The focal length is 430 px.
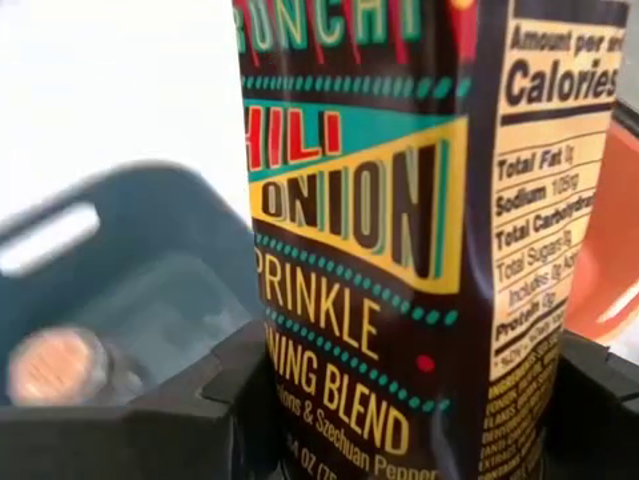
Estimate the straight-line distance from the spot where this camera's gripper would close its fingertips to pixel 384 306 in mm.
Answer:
54

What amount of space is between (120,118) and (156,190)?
15.0 cm

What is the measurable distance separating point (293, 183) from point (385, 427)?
0.124ft

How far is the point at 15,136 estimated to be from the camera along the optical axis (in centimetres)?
33.2

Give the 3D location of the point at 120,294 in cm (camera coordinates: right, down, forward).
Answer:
(-11.8, 3.2, 26.6)

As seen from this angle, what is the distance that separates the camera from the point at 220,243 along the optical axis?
237 mm

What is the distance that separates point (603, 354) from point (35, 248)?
0.916 feet

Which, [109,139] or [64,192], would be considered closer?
[64,192]

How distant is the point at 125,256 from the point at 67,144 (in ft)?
0.428

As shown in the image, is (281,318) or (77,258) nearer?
(281,318)

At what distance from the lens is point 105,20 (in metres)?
0.400

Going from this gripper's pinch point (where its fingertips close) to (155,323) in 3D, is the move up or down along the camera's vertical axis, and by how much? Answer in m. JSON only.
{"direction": "down", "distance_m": 0.030}

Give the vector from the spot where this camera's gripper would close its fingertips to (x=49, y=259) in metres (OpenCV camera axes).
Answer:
(-0.153, -0.009, 0.116)

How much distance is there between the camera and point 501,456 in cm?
6.4

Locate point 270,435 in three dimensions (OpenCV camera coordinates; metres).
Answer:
(-0.009, 0.036, 0.080)

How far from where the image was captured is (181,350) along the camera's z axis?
0.834 feet

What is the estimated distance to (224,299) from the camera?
26.8 centimetres

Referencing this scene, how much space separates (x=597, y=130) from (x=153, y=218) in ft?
0.745

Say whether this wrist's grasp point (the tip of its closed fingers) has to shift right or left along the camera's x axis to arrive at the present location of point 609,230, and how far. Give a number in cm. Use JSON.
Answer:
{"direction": "right", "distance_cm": 17.0}

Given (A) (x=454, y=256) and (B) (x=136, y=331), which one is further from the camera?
(B) (x=136, y=331)

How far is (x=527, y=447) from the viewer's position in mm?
67

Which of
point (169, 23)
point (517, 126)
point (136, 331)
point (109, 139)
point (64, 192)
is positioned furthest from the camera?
point (169, 23)

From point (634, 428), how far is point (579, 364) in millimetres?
14

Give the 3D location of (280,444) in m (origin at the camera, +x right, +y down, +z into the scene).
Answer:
(-0.007, 0.039, 0.082)

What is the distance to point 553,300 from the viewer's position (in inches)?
2.46

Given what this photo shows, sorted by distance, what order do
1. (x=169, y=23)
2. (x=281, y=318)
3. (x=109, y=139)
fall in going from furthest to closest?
(x=169, y=23), (x=109, y=139), (x=281, y=318)

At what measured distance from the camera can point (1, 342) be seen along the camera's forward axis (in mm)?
231
